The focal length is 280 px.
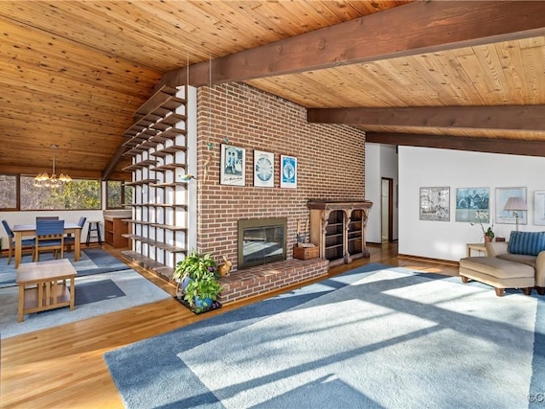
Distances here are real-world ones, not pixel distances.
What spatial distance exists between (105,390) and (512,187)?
6.84 meters

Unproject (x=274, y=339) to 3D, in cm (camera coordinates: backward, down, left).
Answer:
(-275, 131, -2)

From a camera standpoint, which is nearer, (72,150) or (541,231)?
(541,231)

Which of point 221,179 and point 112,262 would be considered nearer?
point 221,179

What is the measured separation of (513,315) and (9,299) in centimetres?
636

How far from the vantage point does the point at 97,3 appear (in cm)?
272

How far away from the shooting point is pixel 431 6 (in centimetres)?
205

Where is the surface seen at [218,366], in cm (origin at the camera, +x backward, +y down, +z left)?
(-233, 132, 44)

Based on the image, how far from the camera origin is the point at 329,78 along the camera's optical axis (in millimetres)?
3726

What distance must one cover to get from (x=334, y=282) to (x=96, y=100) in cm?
551

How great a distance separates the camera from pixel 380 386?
2.07m

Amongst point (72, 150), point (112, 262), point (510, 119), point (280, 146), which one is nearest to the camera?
point (510, 119)

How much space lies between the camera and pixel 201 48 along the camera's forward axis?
11.5 feet

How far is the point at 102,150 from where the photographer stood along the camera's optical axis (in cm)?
751

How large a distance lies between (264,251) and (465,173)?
454cm

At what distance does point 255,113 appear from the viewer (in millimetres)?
4673

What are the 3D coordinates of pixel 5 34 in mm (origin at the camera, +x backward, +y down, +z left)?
(-3802, -2209, 3478)

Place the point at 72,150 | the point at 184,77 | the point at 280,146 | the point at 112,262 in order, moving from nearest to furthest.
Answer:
the point at 184,77 < the point at 280,146 < the point at 112,262 < the point at 72,150

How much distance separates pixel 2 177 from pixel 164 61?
6.32m

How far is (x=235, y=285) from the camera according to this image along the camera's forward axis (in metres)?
3.83

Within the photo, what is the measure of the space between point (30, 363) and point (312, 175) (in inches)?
188

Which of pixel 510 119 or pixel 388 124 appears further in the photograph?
pixel 388 124

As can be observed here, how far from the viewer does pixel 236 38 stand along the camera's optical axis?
310 centimetres
